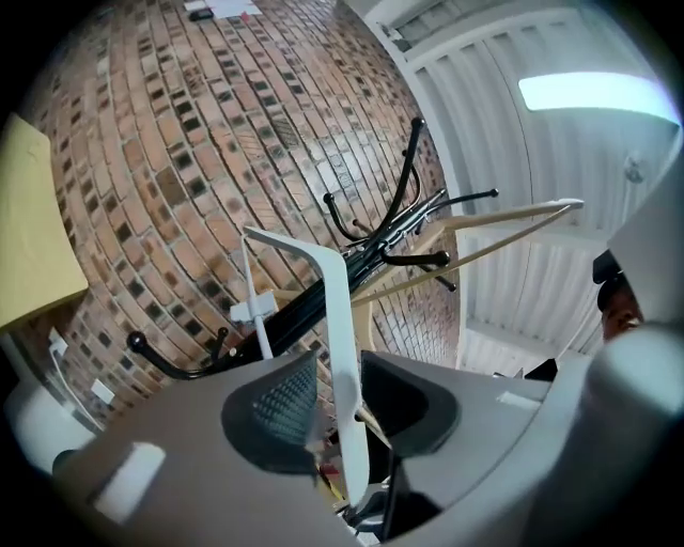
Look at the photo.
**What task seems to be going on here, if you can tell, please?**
Possibly handling a white hanger-like object

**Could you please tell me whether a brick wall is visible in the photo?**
Yes, a brick wall is visible.

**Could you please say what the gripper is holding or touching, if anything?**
A thin, bent white object, apparently plastic

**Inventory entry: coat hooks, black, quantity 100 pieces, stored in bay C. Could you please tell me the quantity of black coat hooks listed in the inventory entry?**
The entry lists 100 pieces.

**Is the spot at (311, 327) set back farther from the camera than the rack seen at (402, 225)? Reply YES or NO.**
NO

